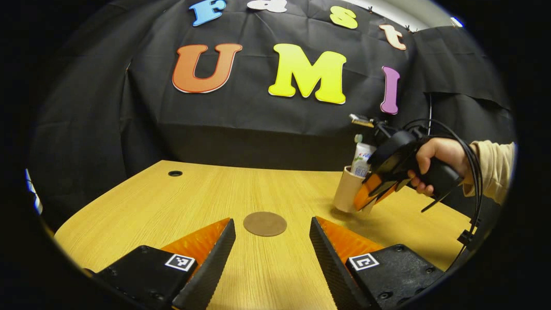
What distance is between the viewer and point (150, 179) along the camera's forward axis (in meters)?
0.411

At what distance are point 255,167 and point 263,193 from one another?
0.756 feet

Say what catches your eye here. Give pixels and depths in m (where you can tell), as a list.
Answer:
- toothpaste tube [363,158]: 0.303 m
- round brown coaster [264,223]: 0.314 m
- beige cup [347,192]: 0.330 m
- wooden desktop [204,197]: 0.384 m
- toothbrush [358,138]
- black cable [474,171]

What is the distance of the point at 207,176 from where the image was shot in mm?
520

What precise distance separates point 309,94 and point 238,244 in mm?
637

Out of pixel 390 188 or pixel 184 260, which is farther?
pixel 390 188

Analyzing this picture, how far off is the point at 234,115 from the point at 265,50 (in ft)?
1.153

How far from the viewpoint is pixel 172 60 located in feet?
1.625

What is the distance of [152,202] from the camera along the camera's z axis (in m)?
0.301

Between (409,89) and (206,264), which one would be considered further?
(409,89)

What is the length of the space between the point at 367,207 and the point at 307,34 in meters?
0.824

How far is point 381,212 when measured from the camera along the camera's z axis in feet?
1.218

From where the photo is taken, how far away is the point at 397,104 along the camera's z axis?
0.672 metres

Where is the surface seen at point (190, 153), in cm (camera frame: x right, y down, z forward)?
(-34.8, -0.4, 61.5)

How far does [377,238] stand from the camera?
0.258 meters

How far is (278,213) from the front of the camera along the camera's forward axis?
0.362 meters

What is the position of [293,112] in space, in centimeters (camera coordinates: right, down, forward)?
(7.4, -19.3, 64.2)

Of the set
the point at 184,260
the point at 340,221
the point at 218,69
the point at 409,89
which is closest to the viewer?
the point at 184,260
